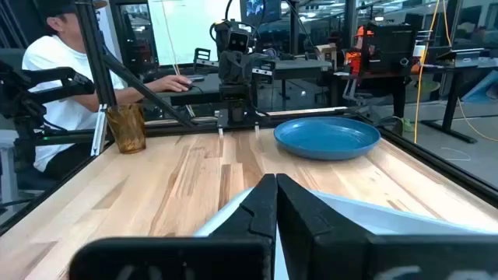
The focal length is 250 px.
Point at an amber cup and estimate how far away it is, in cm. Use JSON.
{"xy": [125, 115], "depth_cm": 61.8}
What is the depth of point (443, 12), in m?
2.796
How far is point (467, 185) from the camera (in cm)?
41.5
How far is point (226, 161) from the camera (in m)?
0.571
